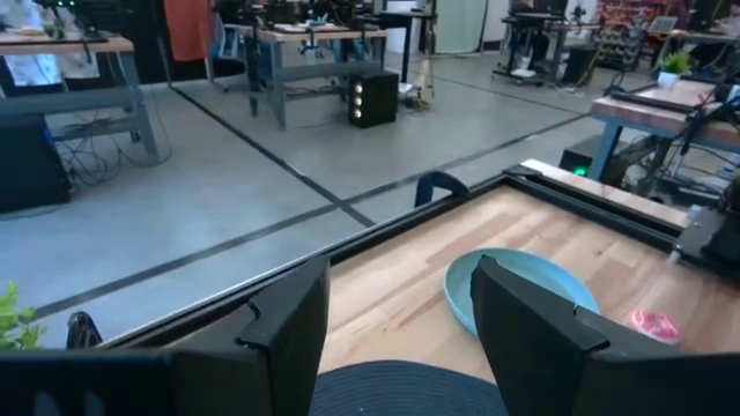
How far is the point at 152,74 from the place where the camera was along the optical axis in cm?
483.8

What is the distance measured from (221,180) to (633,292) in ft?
9.315

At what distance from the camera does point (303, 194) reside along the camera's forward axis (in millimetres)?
2742

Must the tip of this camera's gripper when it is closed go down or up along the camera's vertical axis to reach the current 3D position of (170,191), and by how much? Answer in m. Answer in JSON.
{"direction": "up", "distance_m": 0.165}

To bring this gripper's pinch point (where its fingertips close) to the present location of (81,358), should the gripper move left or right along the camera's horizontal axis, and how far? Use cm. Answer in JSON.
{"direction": "left", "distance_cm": 3.8}

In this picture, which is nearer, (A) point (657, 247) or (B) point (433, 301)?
(B) point (433, 301)

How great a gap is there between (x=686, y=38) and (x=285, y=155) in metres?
4.055

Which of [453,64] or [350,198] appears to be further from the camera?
[453,64]

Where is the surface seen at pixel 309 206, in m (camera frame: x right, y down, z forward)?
(-0.436, -0.034, 2.593)

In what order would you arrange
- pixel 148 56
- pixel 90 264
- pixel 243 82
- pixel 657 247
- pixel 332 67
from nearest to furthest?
pixel 657 247 → pixel 90 264 → pixel 332 67 → pixel 148 56 → pixel 243 82

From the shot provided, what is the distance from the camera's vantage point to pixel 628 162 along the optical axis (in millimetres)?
1884

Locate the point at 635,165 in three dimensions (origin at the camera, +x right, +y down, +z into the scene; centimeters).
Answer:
(148.4, -25.6, 209.1)

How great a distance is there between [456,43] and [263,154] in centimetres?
391.7

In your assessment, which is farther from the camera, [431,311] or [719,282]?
[719,282]

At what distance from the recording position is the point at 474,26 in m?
5.790

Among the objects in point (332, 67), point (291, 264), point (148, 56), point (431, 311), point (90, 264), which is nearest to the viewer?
point (431, 311)

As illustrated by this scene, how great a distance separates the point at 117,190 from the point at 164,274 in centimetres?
119.5

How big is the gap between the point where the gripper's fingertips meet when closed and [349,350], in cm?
33.4

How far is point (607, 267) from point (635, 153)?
5.569 feet

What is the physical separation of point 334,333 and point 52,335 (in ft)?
5.852

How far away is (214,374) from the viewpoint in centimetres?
3.9

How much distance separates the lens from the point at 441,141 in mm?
3767

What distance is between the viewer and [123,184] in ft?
9.157

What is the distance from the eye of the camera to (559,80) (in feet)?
17.648

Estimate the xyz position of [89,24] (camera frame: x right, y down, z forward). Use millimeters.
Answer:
(-2176, -1435, 2847)

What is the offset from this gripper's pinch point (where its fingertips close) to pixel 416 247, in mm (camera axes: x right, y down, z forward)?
(59, 38, 476)

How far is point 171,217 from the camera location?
95.10 inches
